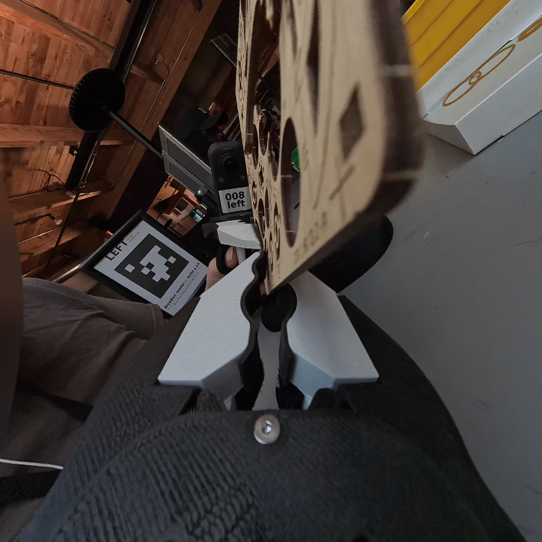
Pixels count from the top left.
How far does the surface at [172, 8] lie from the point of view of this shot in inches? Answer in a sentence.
The surface at [172, 8] has a depth from the camera of 140.3 inches.

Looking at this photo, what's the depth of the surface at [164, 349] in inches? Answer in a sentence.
The z-distance from the camera to the surface at [164, 349] is 2.9 inches.

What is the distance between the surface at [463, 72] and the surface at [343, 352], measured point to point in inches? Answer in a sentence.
In the real scene, the surface at [463, 72] and the surface at [343, 352] are separated by 16.0 inches, point to point.

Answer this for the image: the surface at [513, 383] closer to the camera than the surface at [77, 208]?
Yep.

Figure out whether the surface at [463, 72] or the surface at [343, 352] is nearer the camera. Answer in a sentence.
Of the surface at [463, 72] and the surface at [343, 352], the one nearer the lens is the surface at [343, 352].

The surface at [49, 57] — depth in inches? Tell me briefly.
The surface at [49, 57] is at a depth of 101.1 inches.

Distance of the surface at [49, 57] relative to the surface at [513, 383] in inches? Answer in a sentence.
The segment joining the surface at [513, 383] and the surface at [49, 57] has a length of 171.4 inches.

